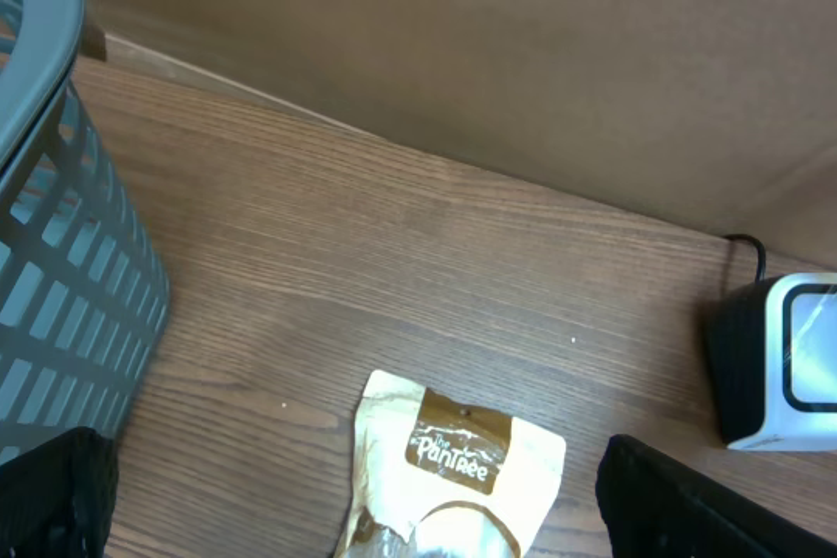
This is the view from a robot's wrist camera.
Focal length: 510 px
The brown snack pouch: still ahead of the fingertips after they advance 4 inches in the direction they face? Yes
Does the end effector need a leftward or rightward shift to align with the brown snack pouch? right
